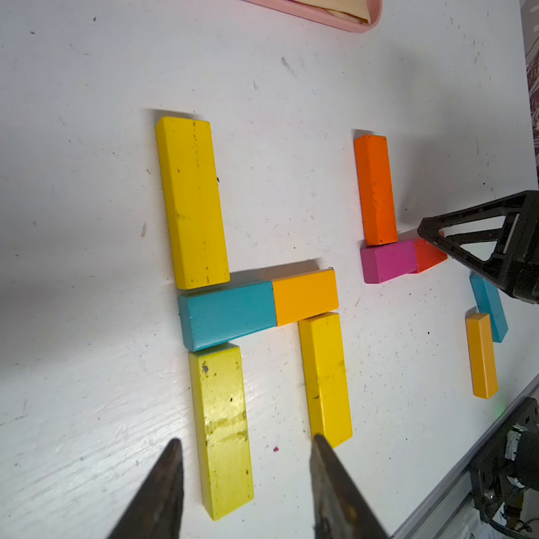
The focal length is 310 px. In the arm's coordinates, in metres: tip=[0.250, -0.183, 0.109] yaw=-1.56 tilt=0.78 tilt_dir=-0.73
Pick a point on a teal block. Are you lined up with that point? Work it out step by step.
Teal block: at (225, 314)
Where the gripper would land if it went straight down: (149, 380)
Gap right in the image ≈ 0.039 m
Gap up in the image ≈ 0.035 m
Image right, in the arm's axes = (cos(yaw), sin(yaw)) = (cos(-1.56), sin(-1.56)) = (0.011, -1.000)
Image up, in the arm's axes = (-sin(yaw), cos(yaw)) = (1.000, 0.011)
Move = gap right × image right + gap up × image up = 0.039 × (0.011, -1.000) + 0.035 × (1.000, 0.011) = (0.035, -0.039) m
New position = tip + move = (0.250, -0.183) + (0.035, -0.039) = (0.285, -0.222) m
Length of the move = √(0.035² + (-0.039)²) = 0.052 m
Lined up (within 0.02 m)? 0.052 ≥ 0.02, so no
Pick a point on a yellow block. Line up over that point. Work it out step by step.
Yellow block: at (182, 136)
Where the gripper would land if it went straight down: (149, 380)
Gap right in the image ≈ 0.010 m
Gap up in the image ≈ 0.129 m
Image right, in the arm's axes = (cos(yaw), sin(yaw)) = (cos(-1.56), sin(-1.56)) = (0.011, -1.000)
Image up, in the arm's axes = (-sin(yaw), cos(yaw)) = (1.000, 0.011)
Move = gap right × image right + gap up × image up = 0.010 × (0.011, -1.000) + 0.129 × (1.000, 0.011) = (0.129, -0.009) m
New position = tip + move = (0.250, -0.183) + (0.129, -0.009) = (0.379, -0.192) m
Length of the move = √(0.129² + (-0.009)²) = 0.129 m
Already lined up (within 0.02 m)? 0.129 ≥ 0.02, so no
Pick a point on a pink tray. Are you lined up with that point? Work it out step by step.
Pink tray: at (331, 22)
Where the gripper would land if it went straight down: (149, 380)
Gap right in the image ≈ 0.138 m
Gap up in the image ≈ 0.255 m
Image right, in the arm's axes = (cos(yaw), sin(yaw)) = (cos(-1.56), sin(-1.56)) = (0.011, -1.000)
Image up, in the arm's axes = (-sin(yaw), cos(yaw)) = (1.000, 0.011)
Move = gap right × image right + gap up × image up = 0.138 × (0.011, -1.000) + 0.255 × (1.000, 0.011) = (0.257, -0.135) m
New position = tip + move = (0.250, -0.183) + (0.257, -0.135) = (0.507, -0.318) m
Length of the move = √(0.257² + (-0.135)²) = 0.290 m
Lined up (within 0.02 m)? 0.290 ≥ 0.02, so no
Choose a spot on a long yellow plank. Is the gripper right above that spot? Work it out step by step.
Long yellow plank: at (318, 329)
Where the gripper would land if it went straight down: (149, 380)
Gap right in the image ≈ 0.116 m
Gap up in the image ≈ 0.022 m
Image right, in the arm's axes = (cos(yaw), sin(yaw)) = (cos(-1.56), sin(-1.56)) = (0.011, -1.000)
Image up, in the arm's axes = (-sin(yaw), cos(yaw)) = (1.000, 0.011)
Move = gap right × image right + gap up × image up = 0.116 × (0.011, -1.000) + 0.022 × (1.000, 0.011) = (0.023, -0.116) m
New position = tip + move = (0.250, -0.183) + (0.023, -0.116) = (0.273, -0.299) m
Length of the move = √(0.023² + (-0.116)²) = 0.118 m
Lined up (within 0.02 m)? 0.118 ≥ 0.02, so no
